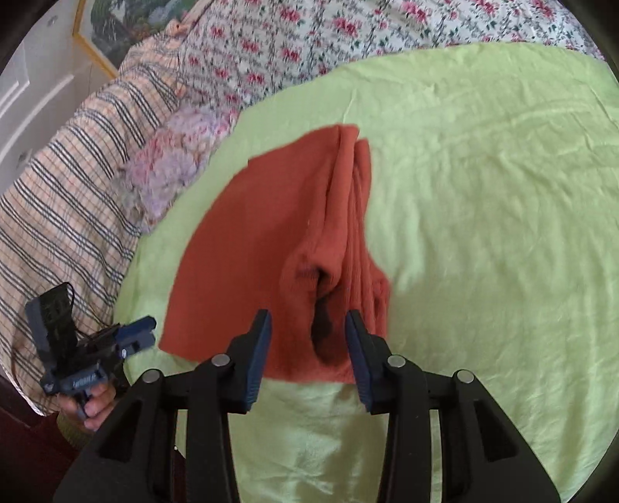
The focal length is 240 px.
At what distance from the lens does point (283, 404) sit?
147mm

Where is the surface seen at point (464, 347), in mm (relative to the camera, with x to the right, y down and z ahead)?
(88, 51, 104)

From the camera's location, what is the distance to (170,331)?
0.211 m

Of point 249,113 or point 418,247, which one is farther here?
point 249,113

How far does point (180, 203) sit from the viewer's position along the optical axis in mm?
526

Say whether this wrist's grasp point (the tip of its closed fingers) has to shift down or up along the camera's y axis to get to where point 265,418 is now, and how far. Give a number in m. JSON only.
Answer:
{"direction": "down", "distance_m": 0.084}

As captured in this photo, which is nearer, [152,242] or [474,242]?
[474,242]

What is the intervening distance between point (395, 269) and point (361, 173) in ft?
0.322

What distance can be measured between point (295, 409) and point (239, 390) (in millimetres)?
98

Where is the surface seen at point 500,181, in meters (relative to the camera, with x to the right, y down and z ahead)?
(0.162, -0.062, 0.142)

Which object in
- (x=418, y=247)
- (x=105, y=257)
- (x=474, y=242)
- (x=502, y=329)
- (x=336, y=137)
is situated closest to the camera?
(x=502, y=329)

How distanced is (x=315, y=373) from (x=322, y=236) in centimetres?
8.1

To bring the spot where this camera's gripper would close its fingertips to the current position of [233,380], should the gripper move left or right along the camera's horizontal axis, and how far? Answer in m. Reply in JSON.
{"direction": "left", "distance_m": 0.026}

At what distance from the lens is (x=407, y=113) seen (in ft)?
0.830

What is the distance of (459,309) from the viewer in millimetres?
120

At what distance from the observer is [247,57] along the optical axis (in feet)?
1.313

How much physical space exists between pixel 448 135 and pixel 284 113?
0.331 meters

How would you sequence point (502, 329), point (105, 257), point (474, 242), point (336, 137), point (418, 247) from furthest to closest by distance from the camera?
point (105, 257)
point (336, 137)
point (418, 247)
point (474, 242)
point (502, 329)

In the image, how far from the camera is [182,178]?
569 millimetres

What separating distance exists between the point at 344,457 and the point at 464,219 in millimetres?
186

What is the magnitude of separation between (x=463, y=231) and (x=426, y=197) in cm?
5.4

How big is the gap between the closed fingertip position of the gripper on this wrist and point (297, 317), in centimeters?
0.7

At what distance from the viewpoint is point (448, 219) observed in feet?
0.531

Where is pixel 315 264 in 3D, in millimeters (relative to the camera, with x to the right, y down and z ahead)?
(5, 5, 129)

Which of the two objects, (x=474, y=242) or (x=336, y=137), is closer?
(x=474, y=242)

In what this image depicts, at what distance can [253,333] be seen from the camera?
0.316ft

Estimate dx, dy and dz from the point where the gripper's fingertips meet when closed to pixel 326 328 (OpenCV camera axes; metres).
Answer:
(0.011, 0.007, 0.009)
